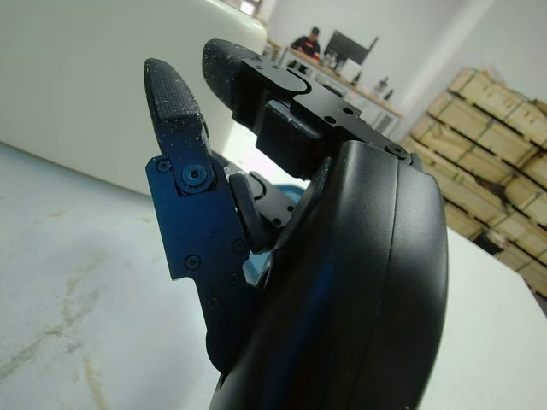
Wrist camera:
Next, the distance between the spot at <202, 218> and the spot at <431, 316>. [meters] The spot at <431, 316> lies at a distance from the spot at <202, 218> of about 0.06 metres.
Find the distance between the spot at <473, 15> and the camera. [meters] In camera coordinates, the spot at <473, 15> has a depth of 2.51 metres.
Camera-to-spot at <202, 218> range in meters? The z-distance from the camera to the spot at <202, 218> is 0.07 metres.
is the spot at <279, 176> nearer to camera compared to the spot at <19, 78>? no
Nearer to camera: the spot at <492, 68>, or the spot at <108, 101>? In the depth comparison of the spot at <492, 68> and the spot at <108, 101>, the closer one is the spot at <108, 101>.
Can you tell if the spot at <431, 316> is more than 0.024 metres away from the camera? yes
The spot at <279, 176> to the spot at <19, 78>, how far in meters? Between the spot at <279, 176> and the spot at <19, 78>, the distance is 0.28 metres.
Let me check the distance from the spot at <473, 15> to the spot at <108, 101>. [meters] In the real scene, the spot at <473, 15> and the spot at <108, 101> are separated by 3.67 metres, point to point.
